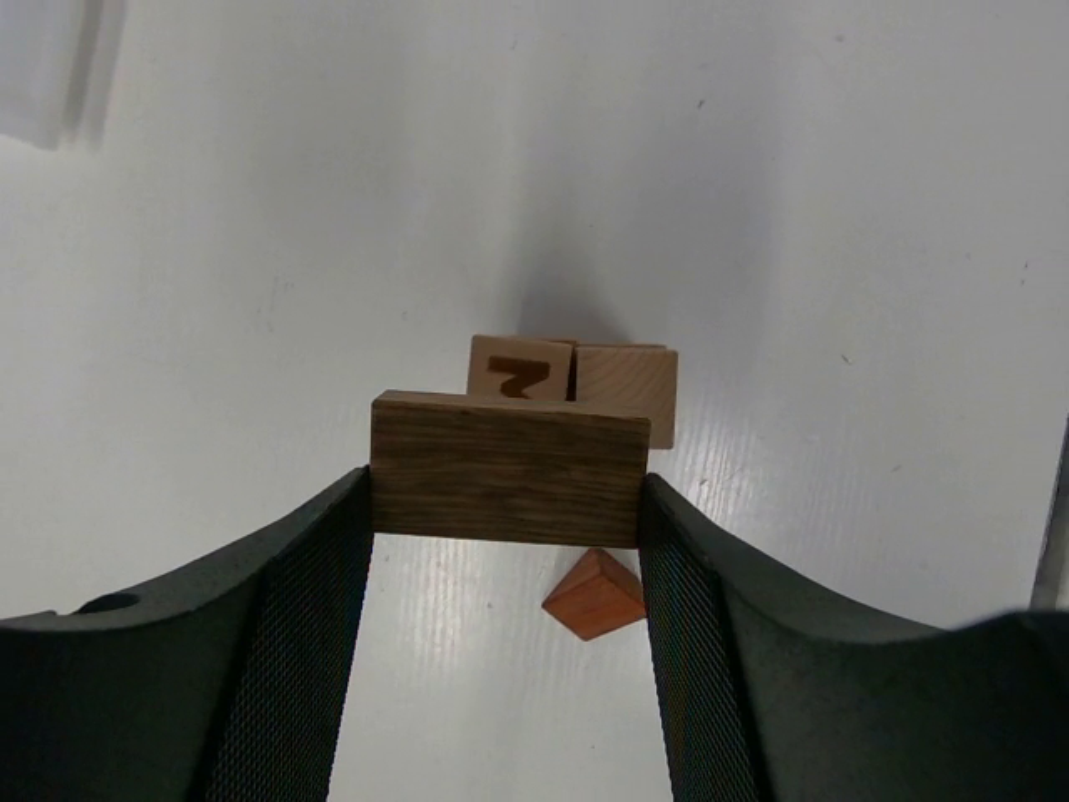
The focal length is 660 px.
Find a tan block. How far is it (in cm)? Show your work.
Location: (510, 366)
Edges: (469, 365), (569, 371)
Apparent size = sqrt((569 - 469)**2 + (371 - 365)**2) = 100 px
Real size ~ 3.0 cm
Depth = focal length * real size / apparent size = 660 * 3.0 / 100 = 19.8 cm
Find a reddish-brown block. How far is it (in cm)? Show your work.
Location: (595, 600)
Edges: (568, 573), (625, 624)
Apparent size = sqrt((625 - 568)**2 + (624 - 573)**2) = 76 px
Real size ~ 3.4 cm
Depth = focal length * real size / apparent size = 660 * 3.4 / 76 = 29.5 cm
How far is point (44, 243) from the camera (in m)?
0.31
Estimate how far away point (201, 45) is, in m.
0.30
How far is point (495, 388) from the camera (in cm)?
19.3
